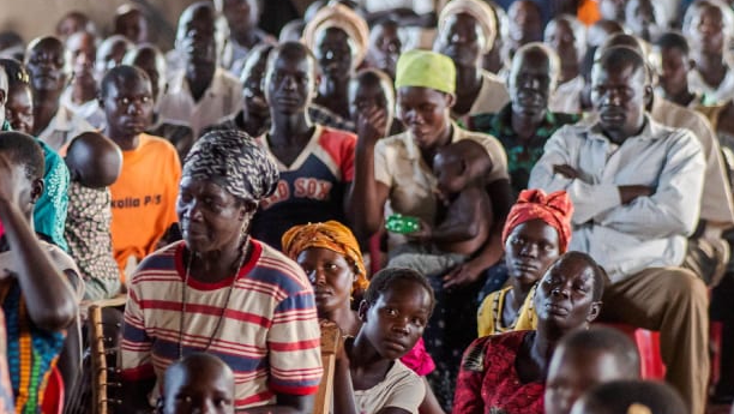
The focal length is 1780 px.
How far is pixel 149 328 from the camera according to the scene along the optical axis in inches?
166

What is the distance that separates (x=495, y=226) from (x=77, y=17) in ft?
15.4

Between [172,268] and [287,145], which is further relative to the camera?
[287,145]

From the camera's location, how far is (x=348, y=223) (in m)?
6.31

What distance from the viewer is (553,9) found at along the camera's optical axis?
12.1 m

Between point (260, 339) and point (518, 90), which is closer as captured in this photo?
point (260, 339)

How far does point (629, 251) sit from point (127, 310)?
2522mm

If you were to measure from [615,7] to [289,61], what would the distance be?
5102 millimetres

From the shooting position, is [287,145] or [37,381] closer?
[37,381]

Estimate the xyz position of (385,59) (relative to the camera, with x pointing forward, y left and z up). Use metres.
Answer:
(9.21, -0.10, 0.76)

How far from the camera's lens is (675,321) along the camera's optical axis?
611cm

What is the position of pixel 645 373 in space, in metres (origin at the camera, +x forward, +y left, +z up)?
(5.54, -0.86, -0.51)

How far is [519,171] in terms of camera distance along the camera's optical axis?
6.85m

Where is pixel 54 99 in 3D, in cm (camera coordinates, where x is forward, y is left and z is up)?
(732, 128, 44)

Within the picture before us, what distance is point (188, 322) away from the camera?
4161 millimetres

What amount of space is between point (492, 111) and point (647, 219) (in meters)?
1.71

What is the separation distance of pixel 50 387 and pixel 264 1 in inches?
397

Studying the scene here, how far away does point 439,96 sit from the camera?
657cm

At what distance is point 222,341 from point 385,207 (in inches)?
95.8

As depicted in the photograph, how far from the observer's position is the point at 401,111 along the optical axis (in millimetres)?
6602

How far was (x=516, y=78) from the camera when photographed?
691 cm

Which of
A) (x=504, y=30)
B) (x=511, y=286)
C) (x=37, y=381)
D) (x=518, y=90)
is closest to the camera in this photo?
(x=37, y=381)

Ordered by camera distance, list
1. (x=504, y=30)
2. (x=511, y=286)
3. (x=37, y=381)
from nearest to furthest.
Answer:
(x=37, y=381) → (x=511, y=286) → (x=504, y=30)
